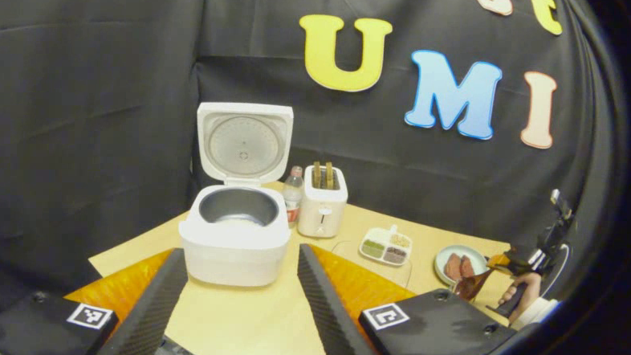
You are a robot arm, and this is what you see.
If you stretched a string from pixel (x=283, y=6) straight to the white rice cooker at pixel (x=235, y=234), how long would it be? -> approximately 102.6 centimetres
The white rice cooker at pixel (x=235, y=234) is how far from the camera? -> approximately 51.1 centimetres
Which is closer: the pale wooden desk at pixel (x=250, y=330), pixel (x=283, y=6)? -> the pale wooden desk at pixel (x=250, y=330)
How far does the pale wooden desk at pixel (x=250, y=330) sit from pixel (x=348, y=164)? -> approximately 79.6 centimetres
Length of the straight line joining pixel (x=344, y=218) and pixel (x=64, y=153)? -> approximately 107.3 centimetres
Given 50 centimetres, is pixel (x=204, y=78) nearer the camera than that? -> no
